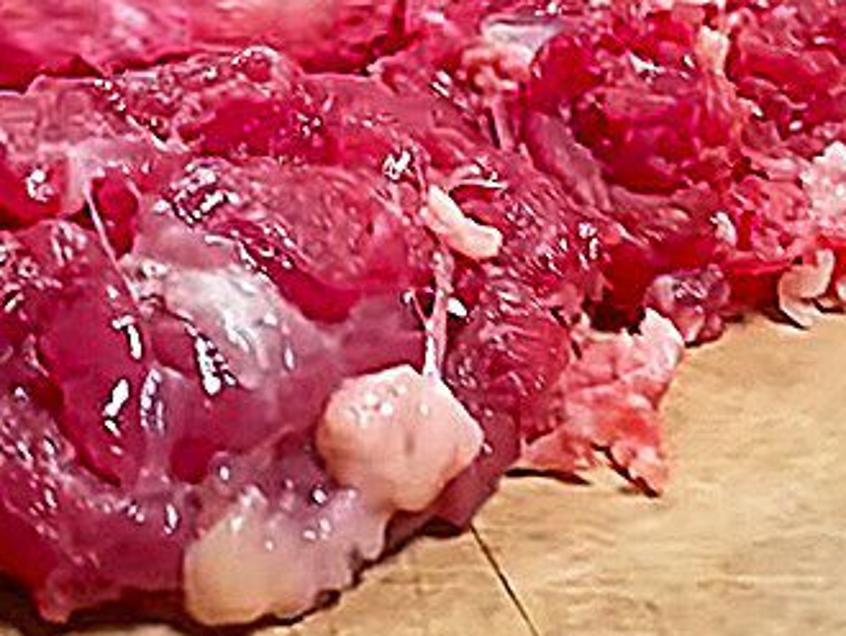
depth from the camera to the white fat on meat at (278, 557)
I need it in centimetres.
43 centimetres
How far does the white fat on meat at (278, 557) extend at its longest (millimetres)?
19 millimetres
